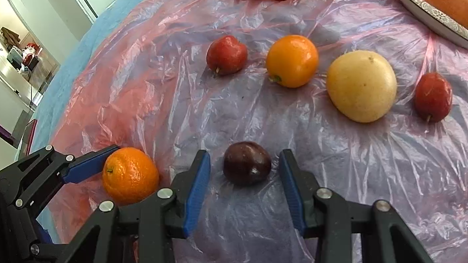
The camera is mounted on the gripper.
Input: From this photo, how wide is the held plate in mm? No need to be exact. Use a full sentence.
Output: No held plate in view, so I can't say.
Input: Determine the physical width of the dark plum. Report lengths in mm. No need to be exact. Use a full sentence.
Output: To fit around the dark plum, the fingers should spread 28 mm.
